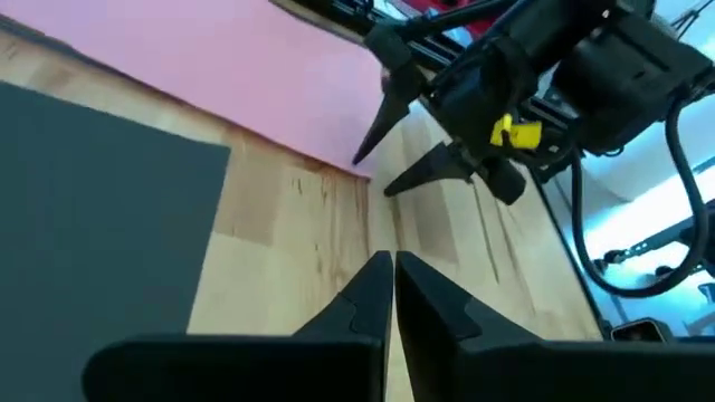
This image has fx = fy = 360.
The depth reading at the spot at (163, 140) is 25.7 centimetres.
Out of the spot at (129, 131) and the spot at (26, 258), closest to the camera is the spot at (26, 258).
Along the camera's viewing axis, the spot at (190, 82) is 30.1 centimetres out.
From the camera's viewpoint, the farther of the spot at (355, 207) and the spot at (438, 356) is the spot at (355, 207).
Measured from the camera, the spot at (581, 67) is 24.5 centimetres away.
